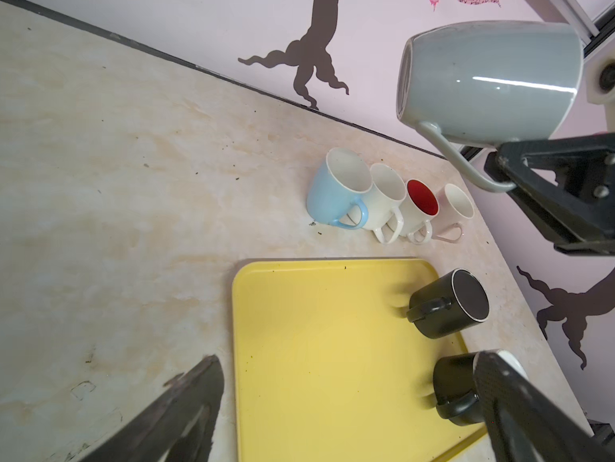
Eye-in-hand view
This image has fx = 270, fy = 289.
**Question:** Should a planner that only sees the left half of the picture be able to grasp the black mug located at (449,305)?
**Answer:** no

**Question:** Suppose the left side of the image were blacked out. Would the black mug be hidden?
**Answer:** no

